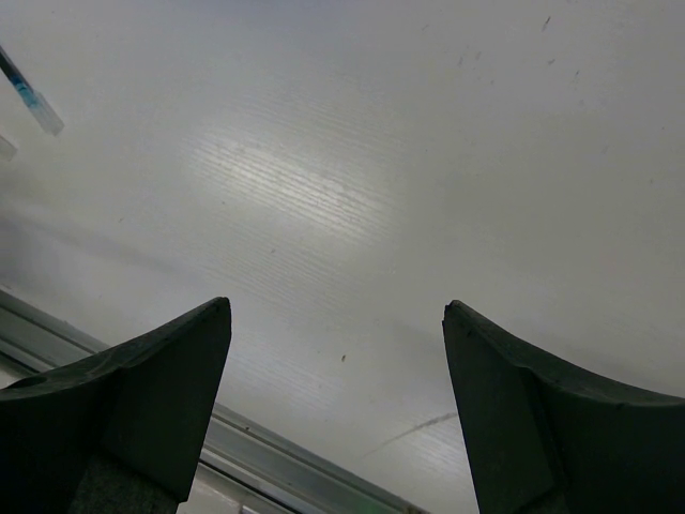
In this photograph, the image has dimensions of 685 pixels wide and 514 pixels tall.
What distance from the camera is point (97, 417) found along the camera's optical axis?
0.07 metres

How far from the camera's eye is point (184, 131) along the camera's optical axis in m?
0.36

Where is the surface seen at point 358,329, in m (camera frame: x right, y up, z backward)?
(0.005, -0.058, -0.325)

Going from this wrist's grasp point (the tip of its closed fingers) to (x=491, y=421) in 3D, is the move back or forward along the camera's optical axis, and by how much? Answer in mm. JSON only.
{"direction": "back", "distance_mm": 51}

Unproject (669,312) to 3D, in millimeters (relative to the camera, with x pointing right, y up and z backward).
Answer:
(216, -40, -283)

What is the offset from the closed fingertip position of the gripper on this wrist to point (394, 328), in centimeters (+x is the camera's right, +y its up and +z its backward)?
(3.8, -3.7, -17.1)

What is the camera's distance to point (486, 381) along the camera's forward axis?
0.10 m

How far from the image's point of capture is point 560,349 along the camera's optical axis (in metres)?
0.30

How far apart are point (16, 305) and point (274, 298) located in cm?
25.9

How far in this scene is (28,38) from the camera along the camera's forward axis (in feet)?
1.28

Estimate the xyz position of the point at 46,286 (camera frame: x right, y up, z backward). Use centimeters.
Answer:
(-28.2, -3.0, -38.4)

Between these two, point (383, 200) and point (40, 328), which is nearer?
point (383, 200)

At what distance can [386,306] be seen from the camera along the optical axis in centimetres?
32.1

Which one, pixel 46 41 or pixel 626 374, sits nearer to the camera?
pixel 626 374

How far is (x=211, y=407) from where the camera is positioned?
0.431ft

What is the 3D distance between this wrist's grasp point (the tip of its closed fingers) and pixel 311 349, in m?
0.19

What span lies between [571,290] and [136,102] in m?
0.39

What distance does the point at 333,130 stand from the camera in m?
0.33

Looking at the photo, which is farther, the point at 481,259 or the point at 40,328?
the point at 40,328

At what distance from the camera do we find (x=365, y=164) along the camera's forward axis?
325 mm

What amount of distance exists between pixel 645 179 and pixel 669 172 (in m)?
0.01

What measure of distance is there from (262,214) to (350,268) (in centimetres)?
8.5

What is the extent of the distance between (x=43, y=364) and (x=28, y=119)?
0.752 feet

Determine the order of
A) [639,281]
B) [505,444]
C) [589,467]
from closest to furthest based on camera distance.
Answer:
[589,467]
[505,444]
[639,281]

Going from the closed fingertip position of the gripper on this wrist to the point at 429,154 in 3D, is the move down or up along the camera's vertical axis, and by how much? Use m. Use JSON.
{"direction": "up", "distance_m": 0.094}

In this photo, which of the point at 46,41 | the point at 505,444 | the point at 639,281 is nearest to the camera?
the point at 505,444

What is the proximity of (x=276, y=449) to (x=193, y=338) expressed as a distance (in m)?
0.26
